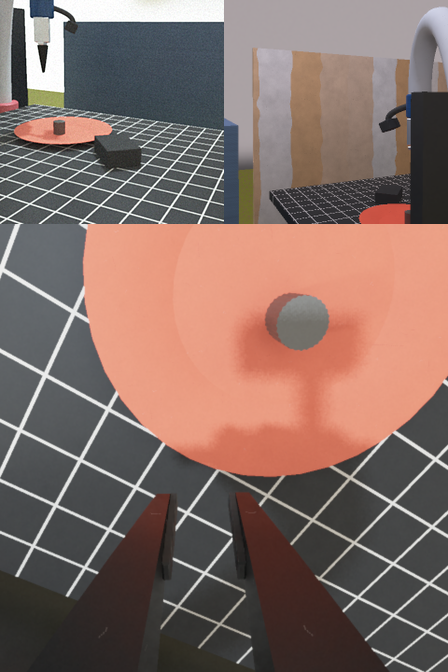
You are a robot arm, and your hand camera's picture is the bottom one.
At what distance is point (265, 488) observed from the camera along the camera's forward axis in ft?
0.936

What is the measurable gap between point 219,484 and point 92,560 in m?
0.126

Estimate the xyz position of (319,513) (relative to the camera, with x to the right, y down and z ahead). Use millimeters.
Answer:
(76, 53, 300)

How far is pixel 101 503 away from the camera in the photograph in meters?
0.276

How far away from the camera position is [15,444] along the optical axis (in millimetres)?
249

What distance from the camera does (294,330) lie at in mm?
203

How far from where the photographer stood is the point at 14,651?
0.287m

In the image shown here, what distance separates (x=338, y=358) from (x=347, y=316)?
0.026 metres

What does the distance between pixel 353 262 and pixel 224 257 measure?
0.248 ft

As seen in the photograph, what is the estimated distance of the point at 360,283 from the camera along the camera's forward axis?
227mm

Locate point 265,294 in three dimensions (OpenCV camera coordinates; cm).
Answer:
(2.4, -9.2, 22.3)

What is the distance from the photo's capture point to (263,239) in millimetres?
211

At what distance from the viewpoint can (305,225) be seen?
210 millimetres

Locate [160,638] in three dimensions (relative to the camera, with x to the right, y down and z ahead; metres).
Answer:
(-0.067, 0.201, 0.384)

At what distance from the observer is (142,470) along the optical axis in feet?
0.879

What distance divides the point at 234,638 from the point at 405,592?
16.1 centimetres

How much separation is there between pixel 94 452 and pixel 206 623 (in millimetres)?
195
